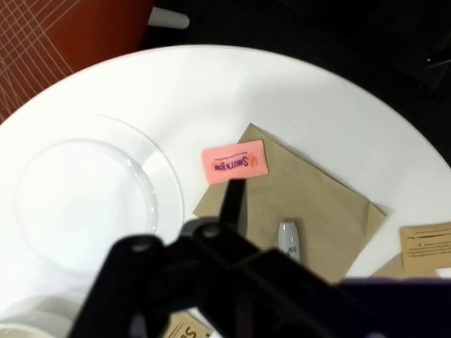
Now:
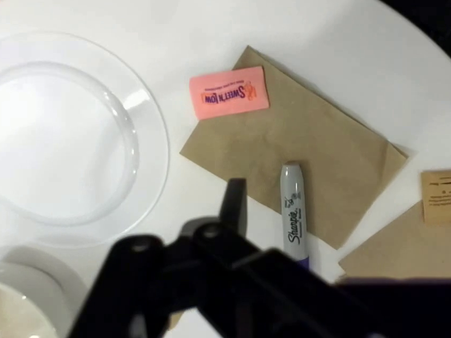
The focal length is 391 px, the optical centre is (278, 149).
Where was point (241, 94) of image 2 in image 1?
[245, 163]
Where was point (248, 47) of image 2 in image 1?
[250, 125]
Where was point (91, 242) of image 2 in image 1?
hidden
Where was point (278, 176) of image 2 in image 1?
[276, 231]
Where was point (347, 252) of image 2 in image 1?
hidden
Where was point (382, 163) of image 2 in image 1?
[365, 220]
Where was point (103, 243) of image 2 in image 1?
hidden
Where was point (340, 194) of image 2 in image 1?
[331, 247]
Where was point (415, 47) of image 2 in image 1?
[389, 123]
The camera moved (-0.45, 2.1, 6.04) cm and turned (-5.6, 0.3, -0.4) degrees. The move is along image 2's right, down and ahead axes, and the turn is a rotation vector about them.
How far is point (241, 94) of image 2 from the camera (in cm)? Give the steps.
Same point in image 1: (245, 163)
Lens distortion: small
Corrected for the turn = (245, 163) rotated by (5.6, -0.3, 0.4) degrees = (243, 125)
Shift in y = 125 − 94 = 31 px
Pixels from centre = 125 − 149 = -24 px
Depth = (focal length × move down − pixels from centre × move ahead) / shift = (391 × 2.1 − (-24) × 6.04) / 31 = (821.1 − (-144.96)) / 31 = 966.06 / 31 = 31.2 cm
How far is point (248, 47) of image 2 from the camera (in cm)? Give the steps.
Same point in image 1: (250, 125)
Lens distortion: small
Corrected for the turn = (250, 125) rotated by (5.6, -0.3, 0.4) degrees = (248, 86)
Shift in y = 86 − 47 = 39 px
Pixels from centre = 86 − 149 = -63 px
Depth = (focal length × move down − pixels from centre × move ahead) / shift = (391 × 2.1 − (-63) × 6.04) / 39 = (821.1 − (-380.52)) / 39 = 1201.62 / 39 = 30.8 cm
